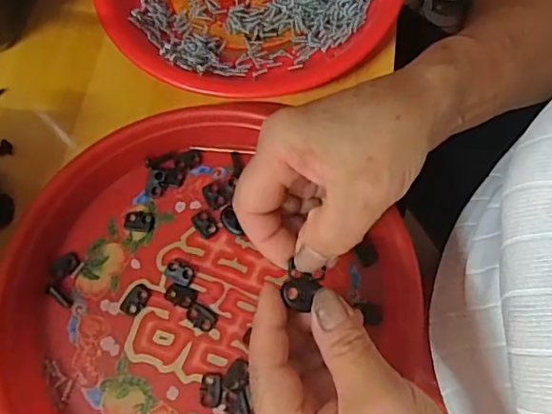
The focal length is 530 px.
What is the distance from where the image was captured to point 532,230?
0.23 m

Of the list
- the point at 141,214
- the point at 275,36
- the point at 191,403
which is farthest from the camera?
the point at 275,36

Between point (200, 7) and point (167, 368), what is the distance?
25.6 cm

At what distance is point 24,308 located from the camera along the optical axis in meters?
0.34

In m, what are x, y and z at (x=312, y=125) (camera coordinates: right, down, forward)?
(0.016, -0.036, 0.229)

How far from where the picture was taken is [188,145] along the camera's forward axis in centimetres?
36.4

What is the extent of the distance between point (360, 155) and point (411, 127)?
1.05 inches

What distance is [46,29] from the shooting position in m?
0.40

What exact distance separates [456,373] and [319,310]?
16.0 cm

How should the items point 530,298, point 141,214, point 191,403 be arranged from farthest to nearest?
point 141,214, point 191,403, point 530,298

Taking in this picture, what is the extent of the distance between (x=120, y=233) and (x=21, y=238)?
57 millimetres

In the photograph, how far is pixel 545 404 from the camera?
206 mm

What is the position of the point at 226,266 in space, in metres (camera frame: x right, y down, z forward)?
(-0.030, 0.035, 0.341)

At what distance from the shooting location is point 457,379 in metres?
0.35

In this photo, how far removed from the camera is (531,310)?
8.67 inches

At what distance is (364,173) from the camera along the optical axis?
22.4 centimetres

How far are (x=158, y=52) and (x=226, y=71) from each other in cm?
5.0

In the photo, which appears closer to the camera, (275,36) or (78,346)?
(78,346)

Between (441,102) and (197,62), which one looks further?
(197,62)

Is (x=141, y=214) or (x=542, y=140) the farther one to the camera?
(x=141, y=214)

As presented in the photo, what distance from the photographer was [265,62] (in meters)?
0.38

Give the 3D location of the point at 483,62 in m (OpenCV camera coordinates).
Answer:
(0.108, -0.075, 0.263)

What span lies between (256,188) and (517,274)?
12.1 centimetres
